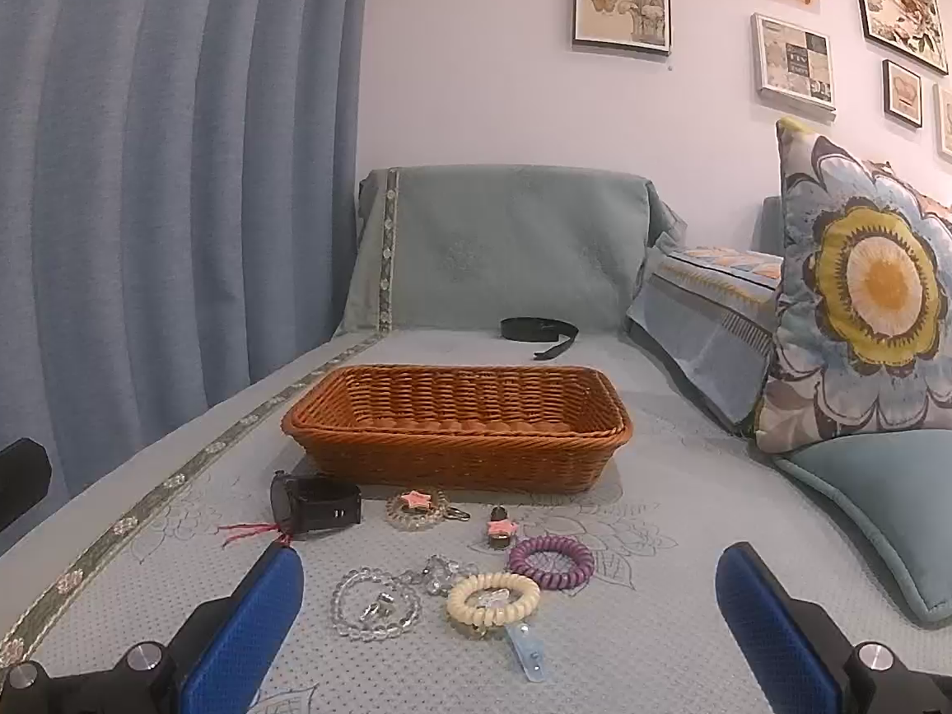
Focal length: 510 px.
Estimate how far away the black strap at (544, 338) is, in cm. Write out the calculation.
Real size ≈ 16.9 cm
Edge pixels: (505, 338), (575, 338)
Size in pixels = 575 - 505 = 70 px
Depth = focal length × real size / size in pixels = 510 × 16.9 / 70 = 123.1 cm
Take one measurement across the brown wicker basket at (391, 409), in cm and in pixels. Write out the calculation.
Real size ≈ 28.3 cm
Edge pixels: (283, 423), (631, 430)
Size in pixels = √((631 - 283)² + (430 - 423)²) = 348 px
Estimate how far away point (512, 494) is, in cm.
42.2
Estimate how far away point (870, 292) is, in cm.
41.8
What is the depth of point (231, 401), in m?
0.693
